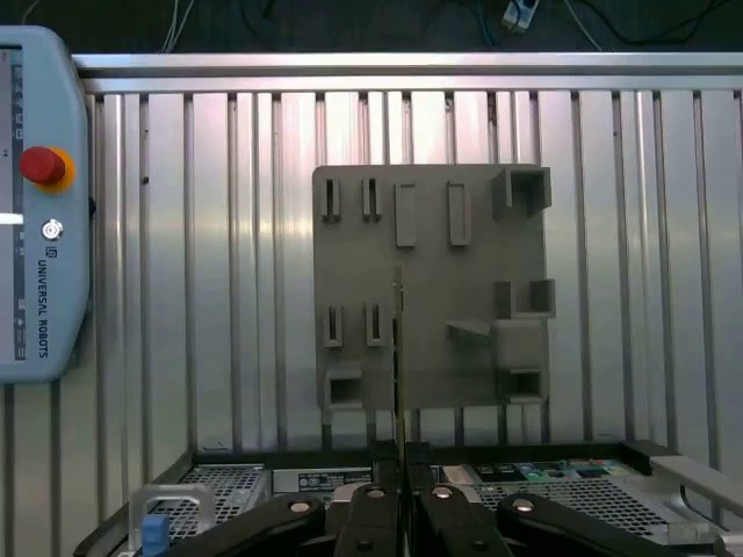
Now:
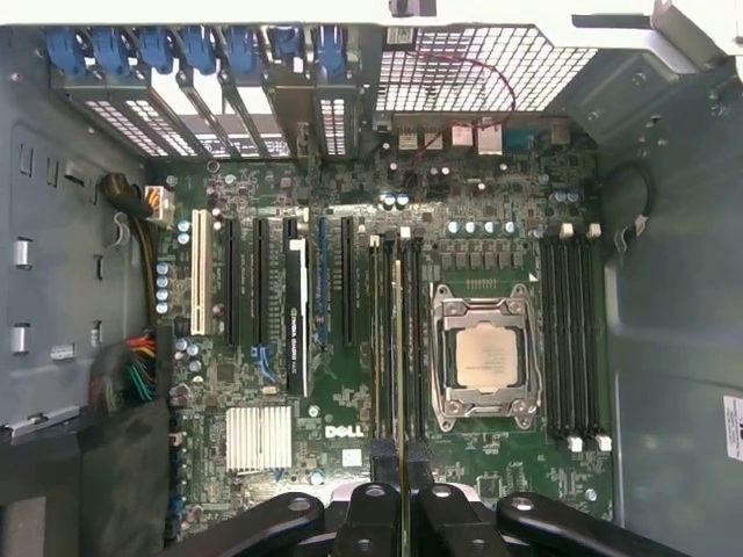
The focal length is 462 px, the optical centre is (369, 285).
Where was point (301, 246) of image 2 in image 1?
out of view
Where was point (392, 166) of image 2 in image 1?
hidden
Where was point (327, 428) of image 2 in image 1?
out of view
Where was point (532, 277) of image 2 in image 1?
out of view
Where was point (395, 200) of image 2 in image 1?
hidden
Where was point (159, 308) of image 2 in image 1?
out of view
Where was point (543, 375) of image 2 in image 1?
out of view
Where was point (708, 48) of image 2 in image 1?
out of view
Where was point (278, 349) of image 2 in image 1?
out of view
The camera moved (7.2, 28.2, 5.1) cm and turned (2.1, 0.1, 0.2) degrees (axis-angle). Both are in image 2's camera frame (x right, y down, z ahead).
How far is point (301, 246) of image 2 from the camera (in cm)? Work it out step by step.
Same point in image 1: out of view, so can't triangulate
Depth by eye: about 26.2 cm
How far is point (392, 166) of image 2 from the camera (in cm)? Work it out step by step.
Same point in image 1: hidden, so can't triangulate
Depth by eye: about 32.3 cm
